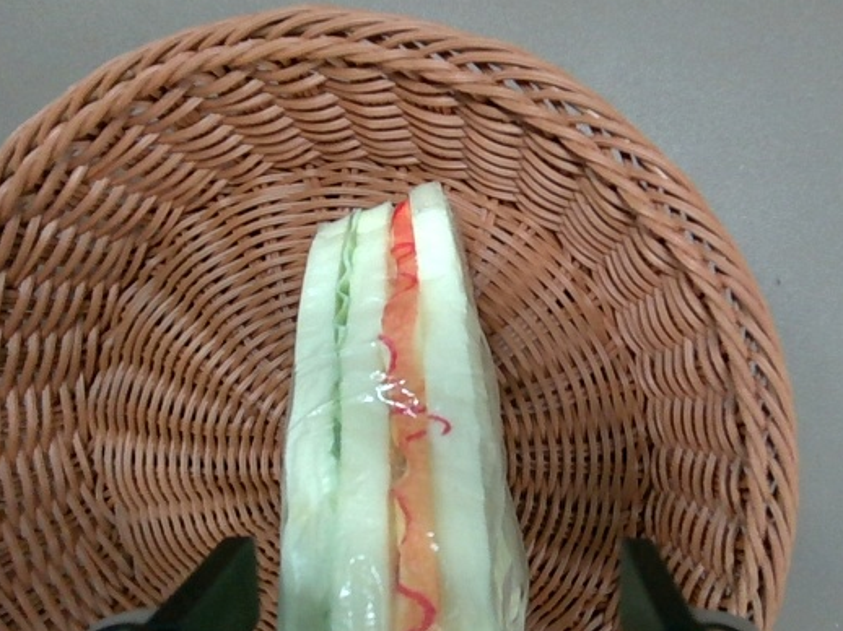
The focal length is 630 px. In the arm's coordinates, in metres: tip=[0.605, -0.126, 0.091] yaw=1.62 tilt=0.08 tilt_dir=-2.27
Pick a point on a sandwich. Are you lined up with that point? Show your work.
Sandwich: pixel (396, 469)
Going straight down, the gripper lands at: (444, 548)
Error right in the picture ~ -0.009 m
Error up in the picture ~ 0.024 m
Picture right, in the arm's axes = (cos(yaw), sin(yaw)) = (cos(1.62), sin(1.62)) = (-0.049, 0.999)
Picture up, in the arm's axes = (-sin(yaw), cos(yaw)) = (-0.999, -0.049)
Move = error right * picture right + error up * picture up = -0.009 * (-0.049, 0.999) + 0.024 * (-0.999, -0.049) = (-0.024, -0.010) m
Goal = tip + move = (0.605, -0.126) + (-0.024, -0.010) = (0.581, -0.136) m
Length of the move = sqrt((-0.024)**2 + (-0.010)**2) = 0.026 m
Lined up (within 0.02 m)? 0.026 >= 0.02, so no
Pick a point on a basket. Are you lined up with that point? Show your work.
Basket: pixel (650, 339)
Going straight down, the gripper lands at: (444, 548)
Error right in the picture ~ 0.064 m
Error up in the picture ~ 0.048 m
Picture right, in the arm's axes = (cos(yaw), sin(yaw)) = (cos(1.62), sin(1.62)) = (-0.049, 0.999)
Picture up, in the arm's axes = (-sin(yaw), cos(yaw)) = (-0.999, -0.049)
Move = error right * picture right + error up * picture up = 0.064 * (-0.049, 0.999) + 0.048 * (-0.999, -0.049) = (-0.051, 0.062) m
Goal = tip + move = (0.605, -0.126) + (-0.051, 0.062) = (0.554, -0.064) m
Length of the move = sqrt((-0.051)**2 + 0.062**2) = 0.080 m
Lined up (within 0.02 m)? 0.080 >= 0.02, so no
